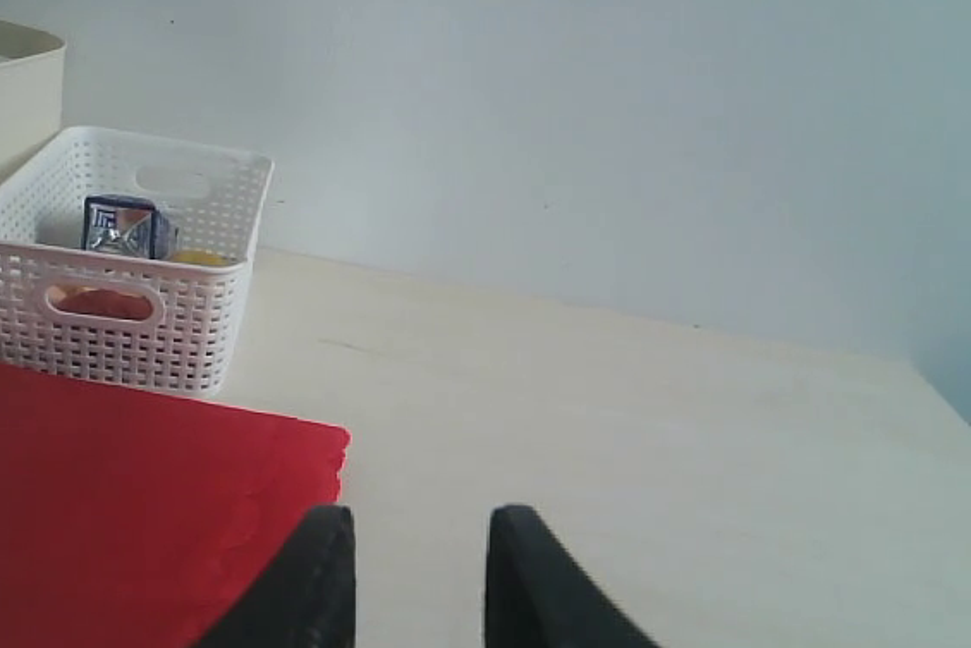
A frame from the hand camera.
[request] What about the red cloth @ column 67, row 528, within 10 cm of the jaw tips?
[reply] Nope
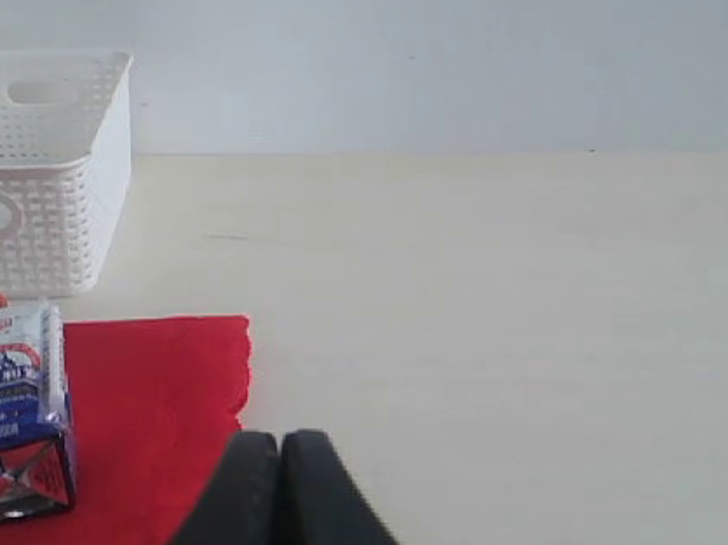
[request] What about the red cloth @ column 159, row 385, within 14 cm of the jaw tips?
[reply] Nope
